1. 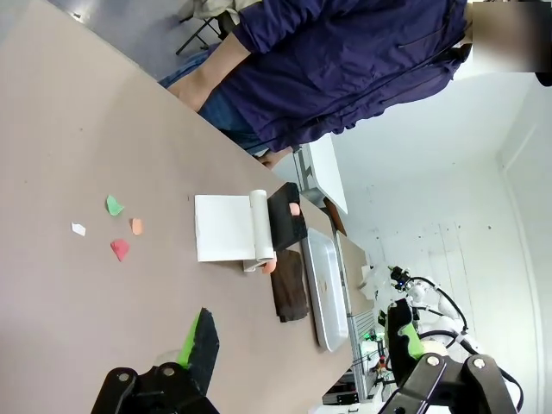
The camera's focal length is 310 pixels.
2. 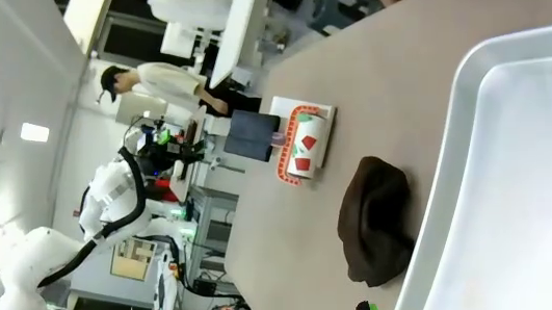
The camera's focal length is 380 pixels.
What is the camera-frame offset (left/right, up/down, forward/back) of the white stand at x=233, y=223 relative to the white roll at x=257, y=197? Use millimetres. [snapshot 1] Left: 35 mm / down: 39 mm / back: 11 mm.
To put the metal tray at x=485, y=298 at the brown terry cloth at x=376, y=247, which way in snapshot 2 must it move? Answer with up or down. Up.
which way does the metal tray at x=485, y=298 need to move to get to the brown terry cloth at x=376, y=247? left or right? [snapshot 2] Left.
